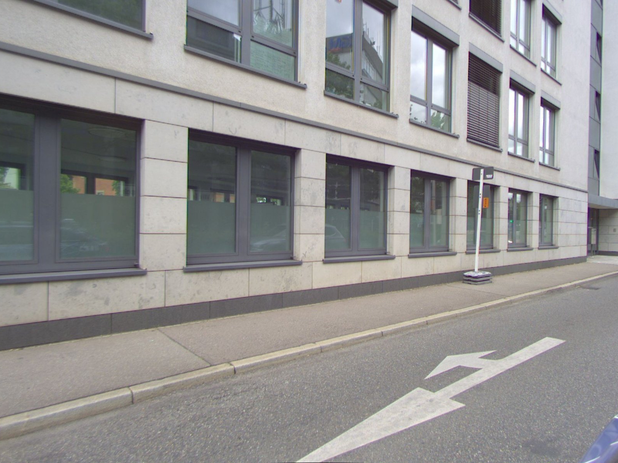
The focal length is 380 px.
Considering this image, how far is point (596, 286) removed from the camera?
417 inches

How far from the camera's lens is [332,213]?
7749 millimetres

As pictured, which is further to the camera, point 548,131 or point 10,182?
point 548,131

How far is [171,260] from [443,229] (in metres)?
7.65

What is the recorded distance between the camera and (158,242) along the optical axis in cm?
539

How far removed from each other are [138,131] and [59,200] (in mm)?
1325

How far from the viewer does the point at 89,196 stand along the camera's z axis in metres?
5.06

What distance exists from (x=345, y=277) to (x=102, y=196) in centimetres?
451

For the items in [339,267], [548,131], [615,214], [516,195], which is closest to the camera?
[339,267]

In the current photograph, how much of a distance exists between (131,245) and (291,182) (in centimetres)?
297

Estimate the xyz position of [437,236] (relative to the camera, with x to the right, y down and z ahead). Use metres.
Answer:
(3.46, 0.12, 10.24)

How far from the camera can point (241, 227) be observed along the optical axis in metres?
6.44

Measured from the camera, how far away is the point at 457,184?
10.4m

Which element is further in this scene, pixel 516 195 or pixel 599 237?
pixel 599 237

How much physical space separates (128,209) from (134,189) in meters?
0.28

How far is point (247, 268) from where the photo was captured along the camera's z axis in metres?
6.28

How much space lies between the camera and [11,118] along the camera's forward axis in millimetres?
6099

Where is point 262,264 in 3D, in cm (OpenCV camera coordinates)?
(-77, 53, 642)

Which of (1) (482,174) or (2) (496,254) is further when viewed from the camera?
(2) (496,254)

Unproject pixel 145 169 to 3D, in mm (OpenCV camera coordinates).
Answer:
(-2217, -818, 5263)

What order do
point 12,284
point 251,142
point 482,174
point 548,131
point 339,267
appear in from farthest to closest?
point 548,131 > point 482,174 > point 339,267 > point 251,142 > point 12,284

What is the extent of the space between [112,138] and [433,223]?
7.66 meters

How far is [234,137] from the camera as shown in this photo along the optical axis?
622 centimetres
